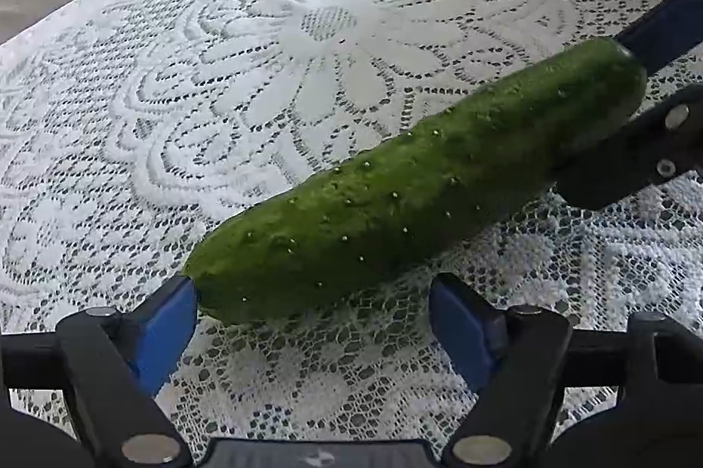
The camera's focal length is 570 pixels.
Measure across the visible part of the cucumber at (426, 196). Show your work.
Actual size ≈ 3.5 cm
Opposite edges: (396, 136), (452, 245)
Size in pixels = √((452 - 396)² + (245 - 136)²) = 123 px
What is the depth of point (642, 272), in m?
0.147
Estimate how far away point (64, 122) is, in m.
0.318
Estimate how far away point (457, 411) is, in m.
0.138
